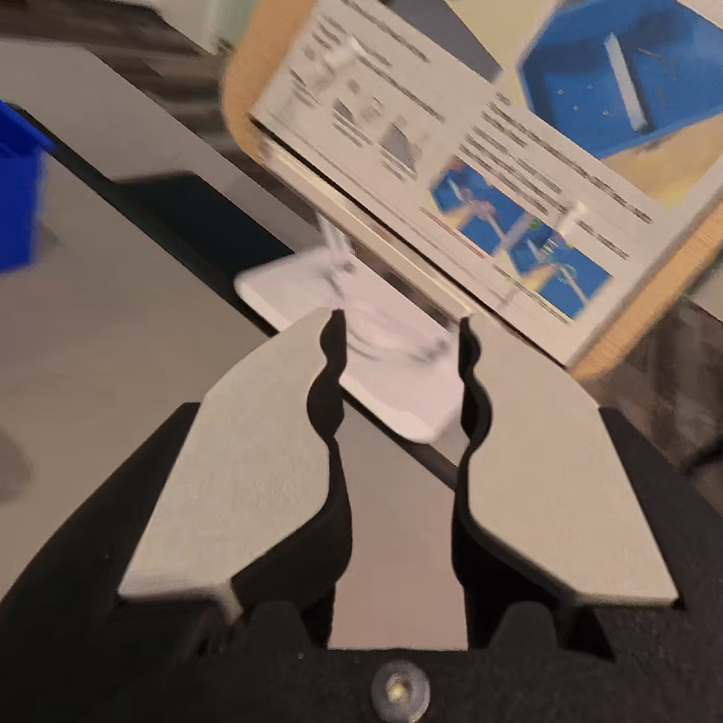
pixel (491,506) distance to camera ... 7.1 centimetres
nearer the camera, pixel (57,1) or pixel (590,270) ... pixel (590,270)
pixel (623,452)–pixel (57,1) distance ... 352.5 centimetres
pixel (623,452) camera range ... 7.9 centimetres
range to pixel (157,292) ... 41.1 centimetres
sensor-to-pixel (535,333) distance ... 29.0 centimetres
camera depth of pixel (163,588) ... 6.4 centimetres
straight-line distance pixel (491,506) to pixel (163,588) ... 4.6 centimetres
